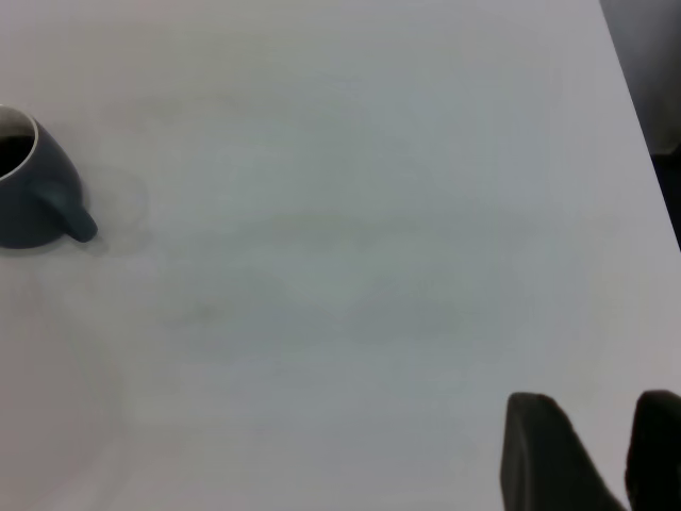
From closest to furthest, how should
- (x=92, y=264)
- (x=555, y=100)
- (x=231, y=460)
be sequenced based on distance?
(x=231, y=460), (x=92, y=264), (x=555, y=100)

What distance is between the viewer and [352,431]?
1.588ft

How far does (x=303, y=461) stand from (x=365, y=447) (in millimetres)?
46

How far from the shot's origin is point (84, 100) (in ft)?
2.08

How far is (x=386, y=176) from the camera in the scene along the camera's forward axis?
23.76 inches

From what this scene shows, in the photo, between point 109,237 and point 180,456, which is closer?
point 180,456

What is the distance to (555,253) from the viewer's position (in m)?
0.57

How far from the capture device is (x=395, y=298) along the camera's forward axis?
21.30 inches

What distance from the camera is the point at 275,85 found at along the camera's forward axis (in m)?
0.66

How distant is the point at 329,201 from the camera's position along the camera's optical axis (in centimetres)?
58.7

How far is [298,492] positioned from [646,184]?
422mm

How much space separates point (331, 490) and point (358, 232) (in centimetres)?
21.9

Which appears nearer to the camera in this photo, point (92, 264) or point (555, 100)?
point (92, 264)

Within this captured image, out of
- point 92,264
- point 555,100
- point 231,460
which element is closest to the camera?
point 231,460

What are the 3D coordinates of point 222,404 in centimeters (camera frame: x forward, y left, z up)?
(49.1, 8.4, -10.8)

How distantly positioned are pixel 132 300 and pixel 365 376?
19.9 cm

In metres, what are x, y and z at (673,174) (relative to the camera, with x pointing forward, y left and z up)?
(1.064, -0.551, 0.142)

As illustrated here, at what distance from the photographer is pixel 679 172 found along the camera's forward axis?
1.06m

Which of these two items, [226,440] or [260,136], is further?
[260,136]

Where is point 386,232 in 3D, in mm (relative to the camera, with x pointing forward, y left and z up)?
(573, -46, 25)

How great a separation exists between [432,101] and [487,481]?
36.8 centimetres

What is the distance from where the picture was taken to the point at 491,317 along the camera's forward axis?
1.757 ft

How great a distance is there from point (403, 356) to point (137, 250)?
241mm
